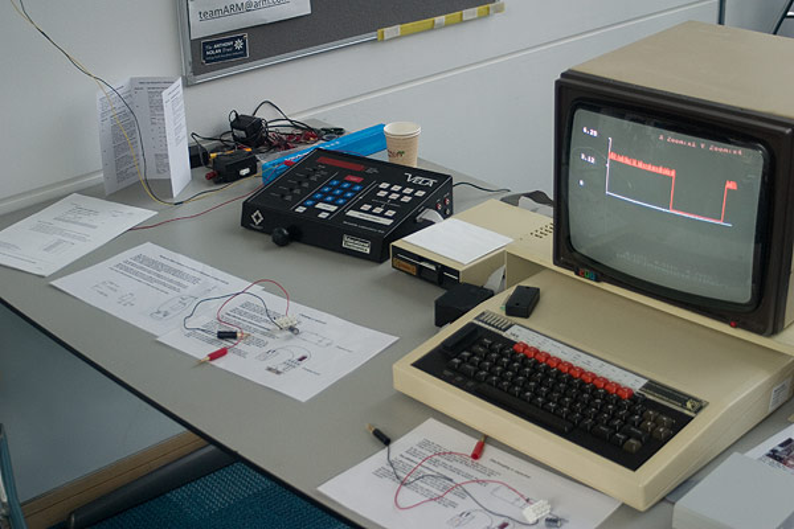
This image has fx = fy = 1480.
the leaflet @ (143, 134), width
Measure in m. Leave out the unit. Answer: 0.17
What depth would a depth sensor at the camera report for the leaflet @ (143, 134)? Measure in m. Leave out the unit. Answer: 2.44
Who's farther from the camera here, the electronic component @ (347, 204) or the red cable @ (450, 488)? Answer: electronic component
